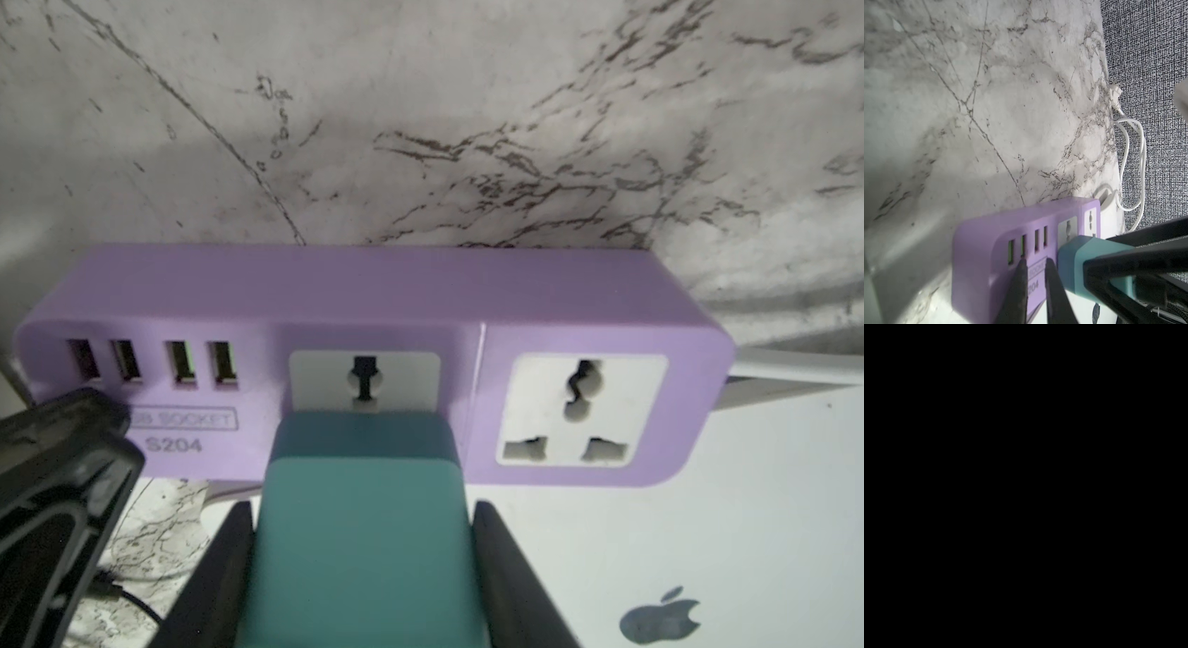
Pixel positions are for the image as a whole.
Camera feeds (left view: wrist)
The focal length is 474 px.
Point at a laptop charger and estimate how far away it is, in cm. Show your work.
Position in the image: (365, 551)
Edges: (253, 554), (472, 554)
Size in pixels = 472 - 253 = 219 px
Physical size ≈ 3.7 cm
Depth = focal length * physical size / size in pixels = 474 * 3.7 / 219 = 8.0 cm
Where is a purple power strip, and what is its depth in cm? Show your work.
Position in the image: (365, 294)
Edges: (18, 359), (729, 371)
Size in pixels = sqrt((729 - 18)^2 + (371 - 359)^2) = 711 px
Physical size ≈ 15.7 cm
Depth = focal length * physical size / size in pixels = 474 * 15.7 / 711 = 10.5 cm
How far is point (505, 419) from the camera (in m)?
0.111
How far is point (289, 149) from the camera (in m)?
0.115
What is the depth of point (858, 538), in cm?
16.3
